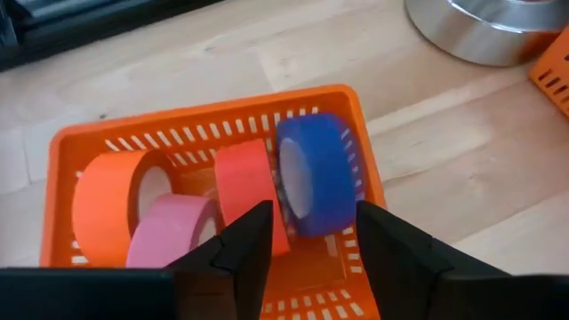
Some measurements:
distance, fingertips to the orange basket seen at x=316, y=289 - 8.1 centimeters.
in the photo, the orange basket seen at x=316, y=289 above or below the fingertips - Below.
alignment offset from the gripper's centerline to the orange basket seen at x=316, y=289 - 0.7 centimeters to the right and 7.2 centimeters down.
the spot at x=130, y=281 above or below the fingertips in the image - Below.
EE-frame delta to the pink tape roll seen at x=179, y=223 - 5.8 centimeters to the left, 1.3 centimeters down and 1.3 centimeters forward.
